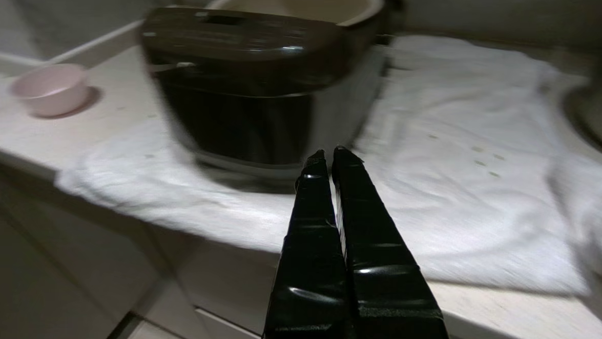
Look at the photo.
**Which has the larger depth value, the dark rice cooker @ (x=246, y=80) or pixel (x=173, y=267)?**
pixel (x=173, y=267)

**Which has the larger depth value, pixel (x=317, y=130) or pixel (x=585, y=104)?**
pixel (x=585, y=104)

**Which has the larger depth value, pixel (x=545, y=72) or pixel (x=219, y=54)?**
pixel (x=545, y=72)

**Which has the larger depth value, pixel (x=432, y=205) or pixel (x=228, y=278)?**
pixel (x=228, y=278)

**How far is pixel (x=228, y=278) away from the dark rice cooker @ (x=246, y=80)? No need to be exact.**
341 mm

